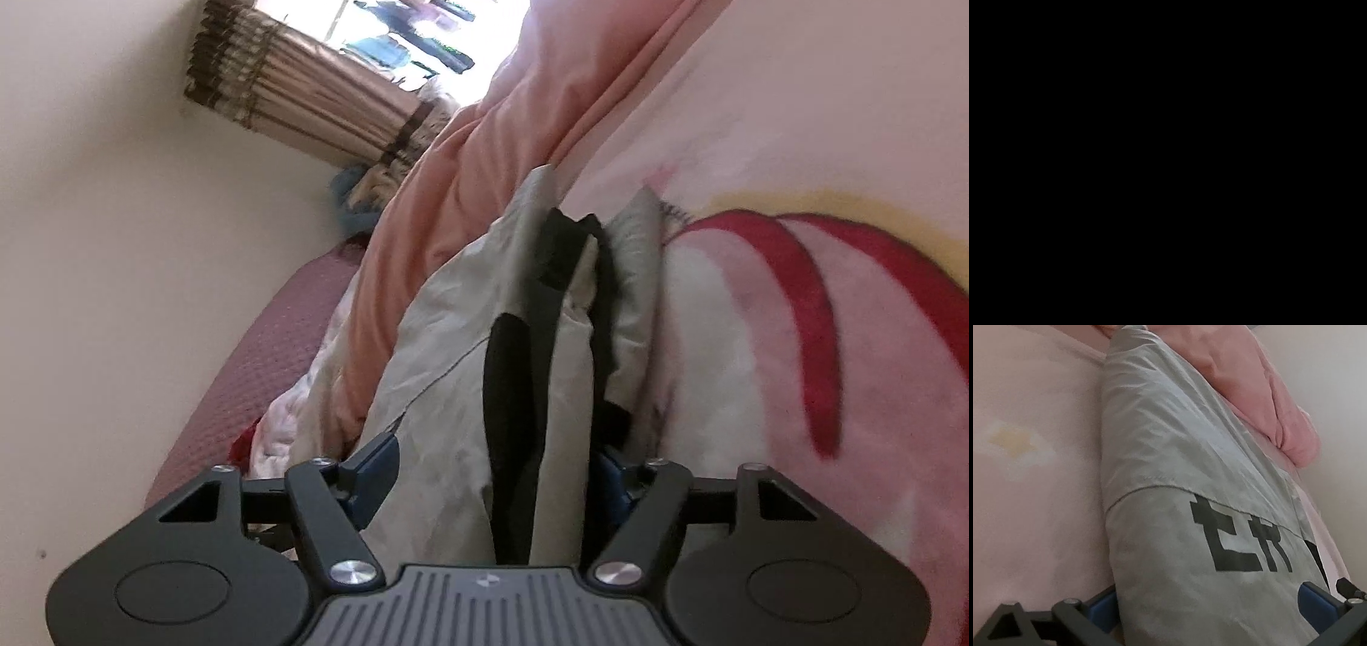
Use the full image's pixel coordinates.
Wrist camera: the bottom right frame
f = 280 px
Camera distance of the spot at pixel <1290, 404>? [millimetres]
726 mm
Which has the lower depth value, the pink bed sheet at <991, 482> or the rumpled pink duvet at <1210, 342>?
the pink bed sheet
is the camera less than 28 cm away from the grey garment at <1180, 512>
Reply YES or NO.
YES
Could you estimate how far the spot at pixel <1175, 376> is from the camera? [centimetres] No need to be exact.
21 cm
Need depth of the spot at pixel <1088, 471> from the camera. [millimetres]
160 mm
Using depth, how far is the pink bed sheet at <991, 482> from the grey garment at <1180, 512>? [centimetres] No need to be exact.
9 cm
